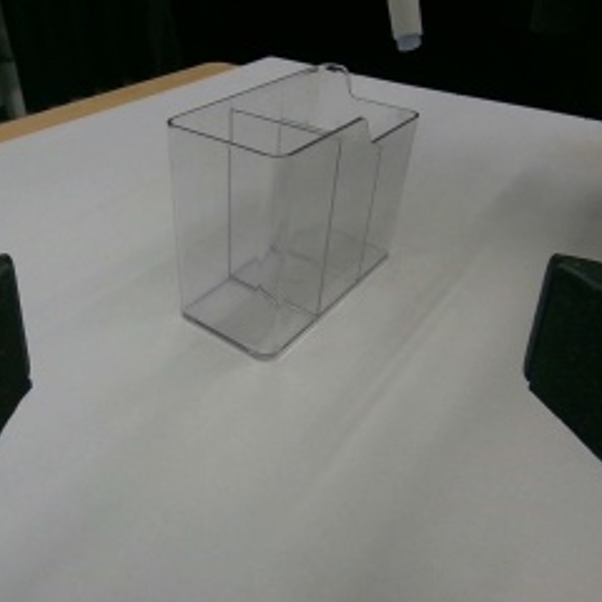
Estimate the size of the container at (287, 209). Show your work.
Real size: about 14.0 cm
Edges: (293, 73), (293, 342)
Apparent size = 342 - 73 = 269 px
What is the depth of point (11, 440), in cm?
22.1
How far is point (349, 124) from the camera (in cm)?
22.4
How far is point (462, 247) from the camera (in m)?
0.342
